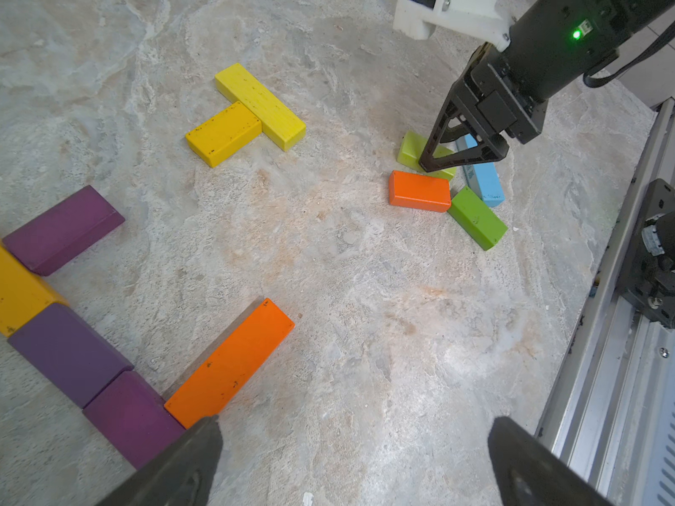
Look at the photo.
Prompt: Which side of the fingers is the long orange block at column 230, row 364 on, and how far over?
A) left 83 millimetres B) right 83 millimetres
Response: A) left 83 millimetres

Prompt: In the wrist camera's image, what's the vertical gap between the dark green block at column 478, row 216 and the gripper's pointing direction?
Response: up 2 millimetres

Prompt: need to line up on the light blue block at column 485, row 180, how much each way
A) left 135 millimetres and down 29 millimetres B) left 135 millimetres and up 29 millimetres C) right 135 millimetres and down 29 millimetres D) right 135 millimetres and up 29 millimetres
Response: D) right 135 millimetres and up 29 millimetres

Prompt: How far forward until the jaws are level with the light blue block at column 485, row 180?
A) 340 millimetres B) 239 millimetres
Response: B) 239 millimetres

Prompt: Could you tell me how far to the left or right the dark green block at column 478, row 216 is from the fingers?
A) left 120 millimetres B) right 120 millimetres
Response: B) right 120 millimetres

